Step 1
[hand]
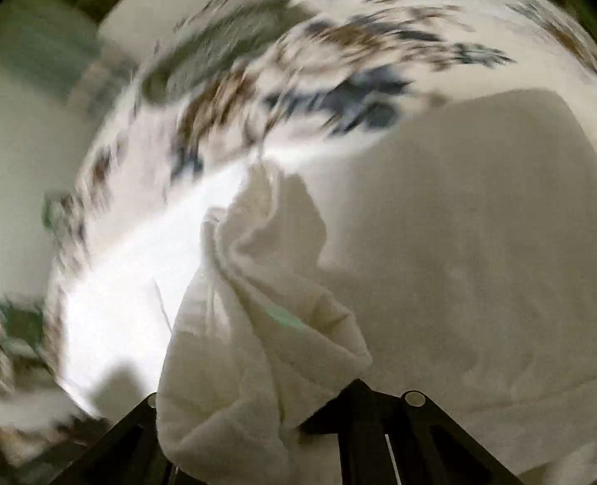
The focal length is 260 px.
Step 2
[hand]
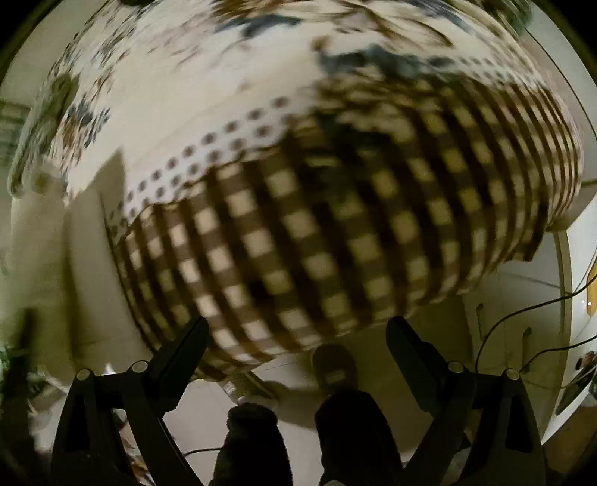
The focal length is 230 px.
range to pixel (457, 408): 0.043 meters
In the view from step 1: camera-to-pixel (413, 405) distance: 0.066 meters
